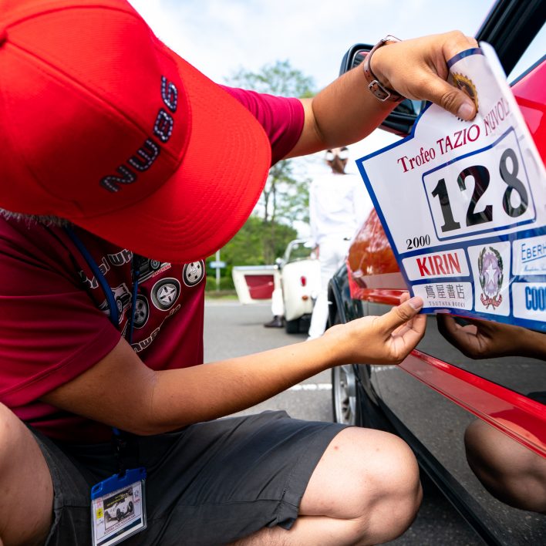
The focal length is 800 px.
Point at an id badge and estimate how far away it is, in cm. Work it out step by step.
Location: (118, 507)
Endpoints: (102, 545), (135, 468)
Size in the image = sqrt((135 - 102)^2 + (545 - 468)^2) = 84 px
Actual size ≈ 10.4 cm
Depth = focal length * actual size / size in the image = 800 * 10.4 / 84 = 99.0 cm
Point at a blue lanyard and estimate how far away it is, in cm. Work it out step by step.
Location: (106, 284)
Endpoints: (67, 226), (132, 342)
Size in the image = sqrt((132 - 67)^2 + (342 - 226)^2) = 133 px
Actual size ≈ 15.9 cm
Depth = focal length * actual size / size in the image = 800 * 15.9 / 133 = 95.6 cm
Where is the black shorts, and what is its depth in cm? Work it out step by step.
Location: (195, 479)
Endpoints: (54, 500), (318, 460)
Size in the image = sqrt((318 - 54)^2 + (500 - 460)^2) = 267 px
Actual size ≈ 34.7 cm
Depth = focal length * actual size / size in the image = 800 * 34.7 / 267 = 104.0 cm
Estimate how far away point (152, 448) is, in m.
1.09
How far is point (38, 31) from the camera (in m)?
0.77
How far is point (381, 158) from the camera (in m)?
0.91
